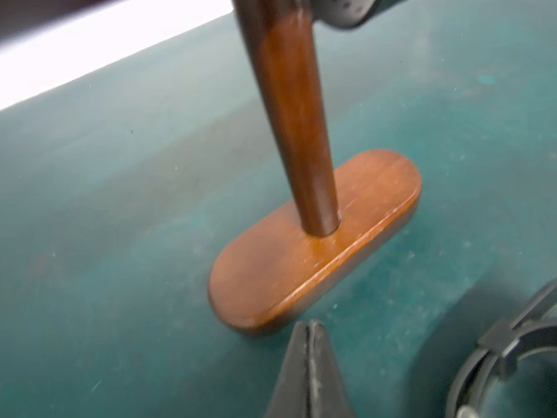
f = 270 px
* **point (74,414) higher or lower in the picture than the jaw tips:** lower
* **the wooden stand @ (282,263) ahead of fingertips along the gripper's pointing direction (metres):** 0.03
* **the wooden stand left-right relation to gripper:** left
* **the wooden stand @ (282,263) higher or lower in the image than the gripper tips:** higher
